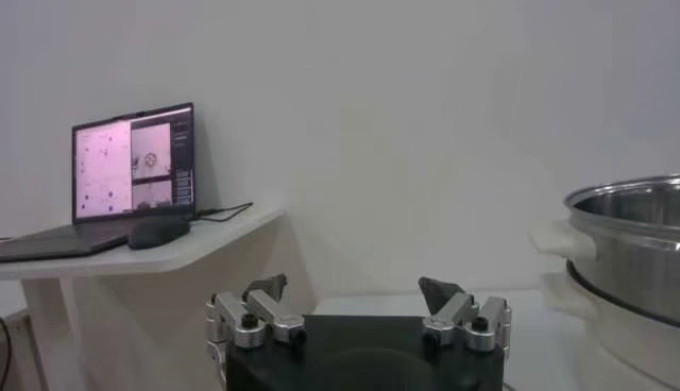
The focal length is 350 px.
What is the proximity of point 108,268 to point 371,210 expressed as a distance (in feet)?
1.507

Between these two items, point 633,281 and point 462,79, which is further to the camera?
point 462,79

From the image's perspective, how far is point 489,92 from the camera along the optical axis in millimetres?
641

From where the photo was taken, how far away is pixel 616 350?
12.07 inches

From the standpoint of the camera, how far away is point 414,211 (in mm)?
703

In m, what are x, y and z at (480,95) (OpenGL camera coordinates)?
(0.257, 0.188, -0.644)

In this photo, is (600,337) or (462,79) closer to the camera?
(600,337)

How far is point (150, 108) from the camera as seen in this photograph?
817mm

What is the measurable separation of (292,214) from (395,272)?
253 mm

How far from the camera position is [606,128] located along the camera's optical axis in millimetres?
603

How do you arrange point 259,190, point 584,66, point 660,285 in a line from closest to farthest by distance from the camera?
point 660,285
point 584,66
point 259,190

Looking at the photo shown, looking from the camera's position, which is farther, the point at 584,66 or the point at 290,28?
the point at 290,28

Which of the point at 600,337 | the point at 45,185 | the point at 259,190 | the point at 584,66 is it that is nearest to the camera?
the point at 600,337

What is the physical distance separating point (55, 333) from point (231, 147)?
0.788 meters

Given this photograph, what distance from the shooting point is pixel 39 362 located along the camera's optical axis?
1.021m

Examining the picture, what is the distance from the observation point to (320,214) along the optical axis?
750 millimetres

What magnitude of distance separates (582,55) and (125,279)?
3.678 feet

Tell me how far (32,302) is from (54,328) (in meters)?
0.100

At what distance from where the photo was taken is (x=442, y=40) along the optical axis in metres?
0.647

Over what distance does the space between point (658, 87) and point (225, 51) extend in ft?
2.639

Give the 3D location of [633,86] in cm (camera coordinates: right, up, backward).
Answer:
(49.3, 18.6, -58.3)

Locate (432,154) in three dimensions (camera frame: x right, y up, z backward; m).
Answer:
(0.177, 0.082, -0.679)

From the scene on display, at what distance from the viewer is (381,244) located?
0.728m
